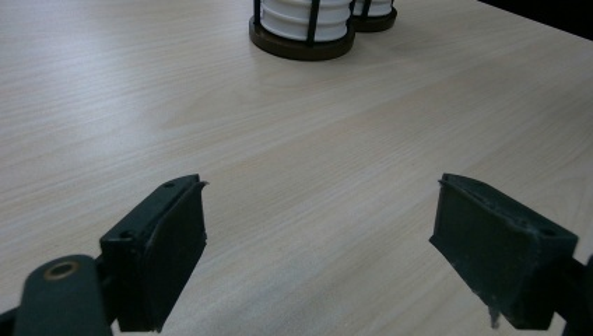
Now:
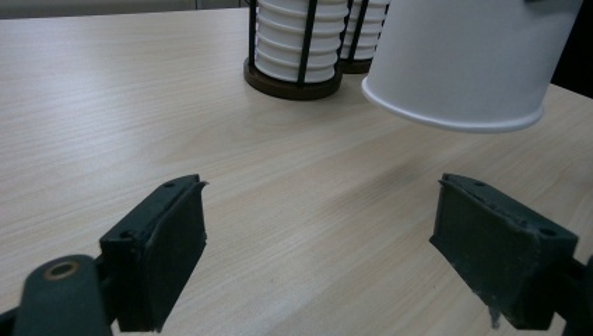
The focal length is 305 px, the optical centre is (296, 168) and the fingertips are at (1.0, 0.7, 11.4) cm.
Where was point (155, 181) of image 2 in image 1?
[157, 146]
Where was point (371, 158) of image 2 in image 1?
[385, 121]
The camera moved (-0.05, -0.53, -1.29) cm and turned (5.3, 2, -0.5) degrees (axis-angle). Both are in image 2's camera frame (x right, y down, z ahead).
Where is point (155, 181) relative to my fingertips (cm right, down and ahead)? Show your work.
Match in image 1: (157, 146)
Lens distortion: small
Without the rotation = (157, 146) rotated by (-5.3, -2, 0.5) degrees = (144, 173)
Parallax in x = 144 - 155 = -11 px
Pixels from centre = 144 - 296 = -152 px
Depth = (focal length · move right - pixels from centre · move ahead) / parallax = (305 · (-0.05) - (-152) · (-1.29)) / (-11) = (-15.25 - 196.08) / (-11) = -211.33 / (-11) = 19.2 cm
Right of the camera = (x - centre x) · depth / focal length = (155 - 296) · 19.2 / 305 = -8.9 cm
Down from the camera = (y - centre y) · depth / focal length = (181 - 168) · 19.2 / 305 = 0.8 cm
From the fingertips = (right, down, depth) - fingertips = (-8.9, 0.8, 19.2) - (1.0, 0.7, 11.4) = (-9.9, 0.1, 7.8) cm
Between the fingers? no
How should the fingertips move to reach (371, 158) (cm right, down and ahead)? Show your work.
Match in image 1: (385, 121)
Lens distortion: small
Without the rotation = (385, 121) rotated by (-5.3, -2, 0.5) degrees = (373, 151)
Parallax in y = 151 - 158 = -7 px, too small to triangulate
Depth by eye ≈ 24.3 cm
Right of the camera = (x - centre x) · depth / focal length = (371 - 296) · 24.3 / 305 = 6.0 cm
Down from the camera = (y - centre y) · depth / focal length = (158 - 168) · 24.3 / 305 = -0.8 cm
From the fingertips = (right, down, depth) - fingertips = (6.0, -0.8, 24.3) - (1.0, 0.7, 11.4) = (5.0, -1.5, 12.9) cm
Between the fingers? no
